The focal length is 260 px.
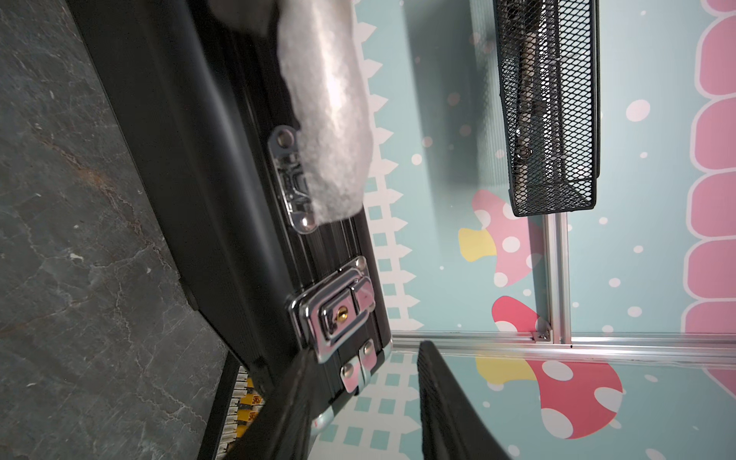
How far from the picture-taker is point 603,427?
1.287 feet

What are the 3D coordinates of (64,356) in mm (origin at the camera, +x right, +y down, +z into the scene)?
(-198, 83, 171)

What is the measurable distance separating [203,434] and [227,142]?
301 mm

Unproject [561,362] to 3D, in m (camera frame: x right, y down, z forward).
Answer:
(0.388, 0.252, 0.500)

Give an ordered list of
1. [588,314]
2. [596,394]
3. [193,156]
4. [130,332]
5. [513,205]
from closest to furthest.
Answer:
[193,156]
[130,332]
[513,205]
[596,394]
[588,314]

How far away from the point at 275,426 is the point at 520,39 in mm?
396

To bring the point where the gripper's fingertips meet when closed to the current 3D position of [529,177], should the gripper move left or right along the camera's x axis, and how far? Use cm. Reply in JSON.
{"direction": "right", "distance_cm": 21.8}

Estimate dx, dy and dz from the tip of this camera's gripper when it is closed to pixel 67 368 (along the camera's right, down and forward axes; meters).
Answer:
(-0.197, 0.040, 0.076)

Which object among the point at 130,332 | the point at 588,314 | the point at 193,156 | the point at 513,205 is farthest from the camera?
the point at 588,314

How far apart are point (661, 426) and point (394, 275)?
460 mm

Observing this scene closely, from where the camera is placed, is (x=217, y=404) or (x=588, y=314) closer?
(x=217, y=404)

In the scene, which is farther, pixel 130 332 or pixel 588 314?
pixel 588 314

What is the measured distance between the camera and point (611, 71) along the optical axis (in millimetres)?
407

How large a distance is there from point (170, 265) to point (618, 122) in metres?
0.653

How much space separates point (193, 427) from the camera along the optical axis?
24.3 centimetres

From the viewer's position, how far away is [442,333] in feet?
1.988

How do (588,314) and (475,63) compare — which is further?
(588,314)

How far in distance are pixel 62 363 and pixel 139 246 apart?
0.084m

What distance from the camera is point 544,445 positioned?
0.390 m

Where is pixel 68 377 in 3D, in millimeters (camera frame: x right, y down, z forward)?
(-196, 96, 171)

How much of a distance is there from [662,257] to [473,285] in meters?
0.308

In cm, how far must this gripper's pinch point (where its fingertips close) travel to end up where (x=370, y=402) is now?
51.1

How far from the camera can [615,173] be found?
43.7 cm

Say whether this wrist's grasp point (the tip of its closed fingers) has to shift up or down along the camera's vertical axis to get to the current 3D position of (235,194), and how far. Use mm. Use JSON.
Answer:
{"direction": "up", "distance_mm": 59}

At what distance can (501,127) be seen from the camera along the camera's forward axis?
0.469 metres

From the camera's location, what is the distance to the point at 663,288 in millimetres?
454

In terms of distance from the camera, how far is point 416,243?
0.572 m
